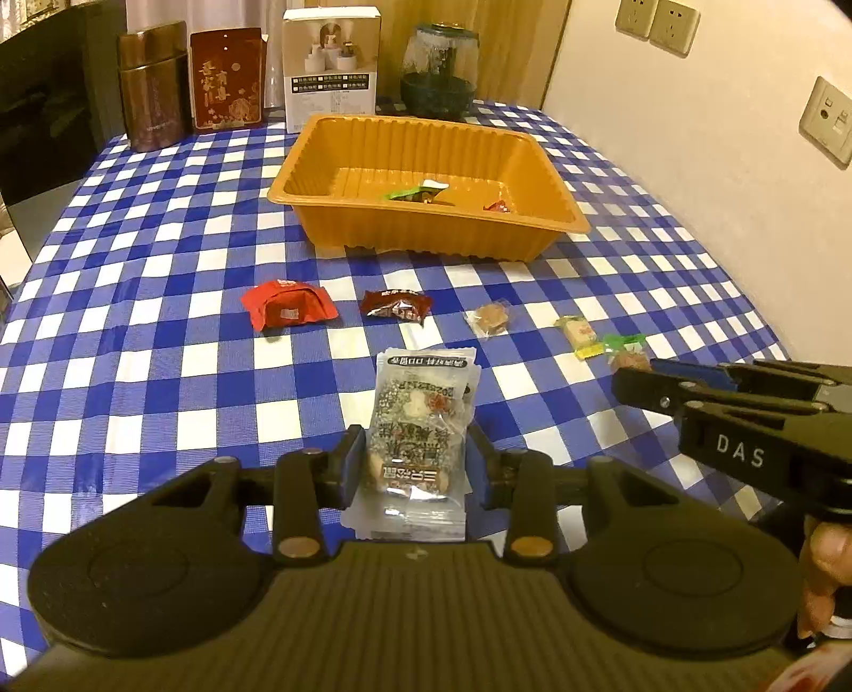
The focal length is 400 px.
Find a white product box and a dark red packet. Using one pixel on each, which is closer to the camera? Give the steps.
White product box: pixel (329, 49), depth ~ 43.2 cm
Dark red packet: pixel (409, 306), depth ~ 30.3 cm
Compare the depths: 30.3 < 43.2
Closer: dark red packet
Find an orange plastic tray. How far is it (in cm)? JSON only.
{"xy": [341, 166], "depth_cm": 45.4}
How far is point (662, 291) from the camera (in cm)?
38.0
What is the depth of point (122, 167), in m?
0.425
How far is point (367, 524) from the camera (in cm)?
13.4
